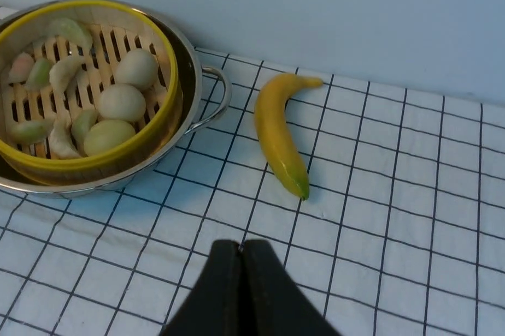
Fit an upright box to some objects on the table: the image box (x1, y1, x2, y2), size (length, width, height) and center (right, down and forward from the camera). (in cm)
- yellow banana: [254, 73, 323, 200]; [17.0, 7.3, 3.2]; [3.7, -4.5, 58.9] cm

